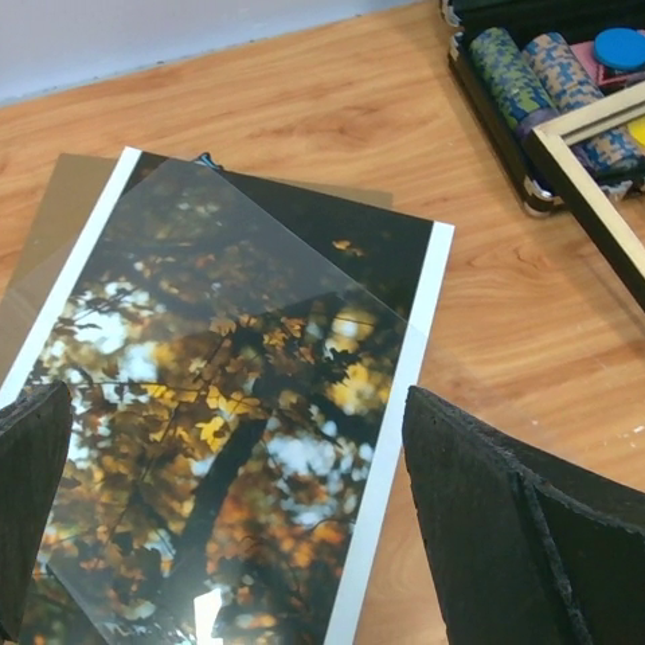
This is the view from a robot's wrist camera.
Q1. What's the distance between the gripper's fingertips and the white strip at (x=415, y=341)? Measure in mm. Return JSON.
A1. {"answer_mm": 317}

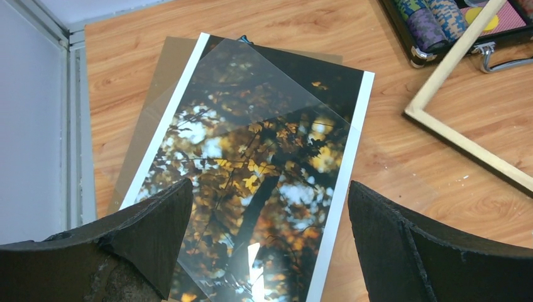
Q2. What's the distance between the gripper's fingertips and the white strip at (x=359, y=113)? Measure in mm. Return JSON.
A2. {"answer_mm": 301}

